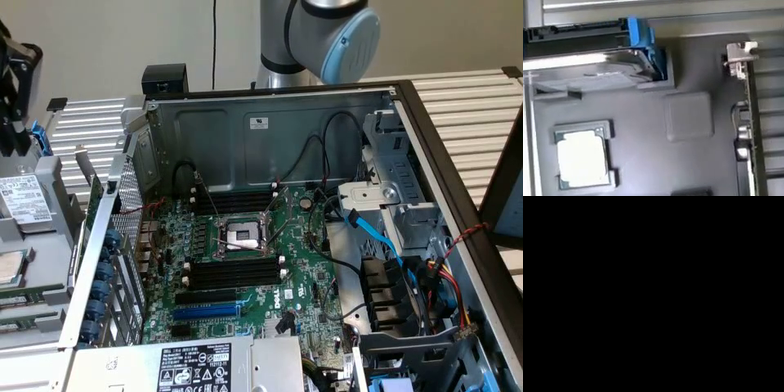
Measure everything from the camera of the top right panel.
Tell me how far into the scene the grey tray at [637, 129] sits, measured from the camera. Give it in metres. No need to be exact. 0.36 m
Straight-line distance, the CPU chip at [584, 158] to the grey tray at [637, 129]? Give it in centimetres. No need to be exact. 6 cm
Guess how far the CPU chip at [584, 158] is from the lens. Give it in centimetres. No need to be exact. 35 cm
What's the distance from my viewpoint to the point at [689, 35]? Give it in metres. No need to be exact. 0.37 m
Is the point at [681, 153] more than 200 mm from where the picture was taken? yep
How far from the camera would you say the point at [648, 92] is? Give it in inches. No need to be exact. 14 in
